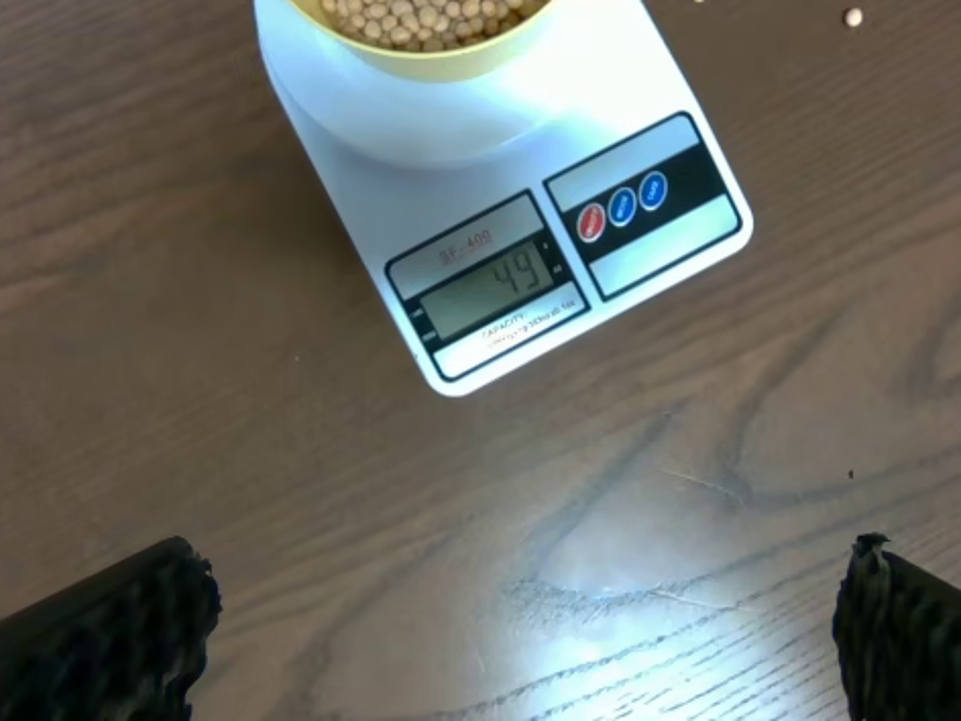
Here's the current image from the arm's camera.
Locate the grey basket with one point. Grey basket not visible
Locate the bowl with one point. <426, 64>
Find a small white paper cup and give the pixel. Small white paper cup not found
Point to a scale. <668, 111>
